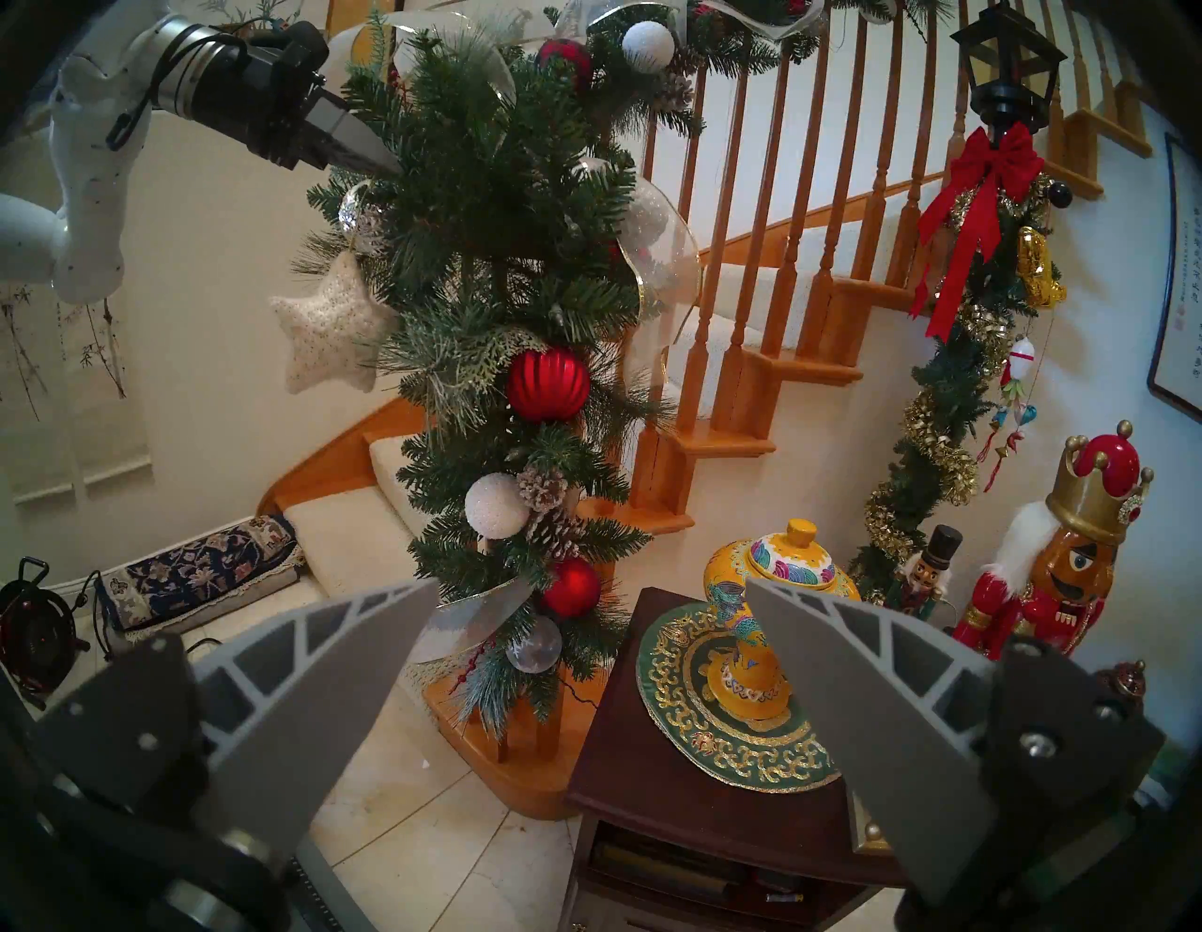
Question: To drag the faceted silver ball at 359,217 away from the centre of the photo, which way should it be pulled, left or right?
Answer: Left

Question: A mislabeled point sits on the wooden balusters although it was supposed to mark the red ball at 549,385. Is the mistake an offset to the left or right?
Answer: Right

Question: Using a camera frame where z increases straight out from the lens, is the z value of the wooden balusters smaller than that of the red ball at 549,385?
Answer: No

Question: If the wooden balusters were slid straight toward the faceted silver ball at 359,217, would it move right or left across the image?
Answer: Left

Question: With equal real widths, which would appear narrower in the image: the faceted silver ball at 359,217 or the wooden balusters?
Answer: The wooden balusters

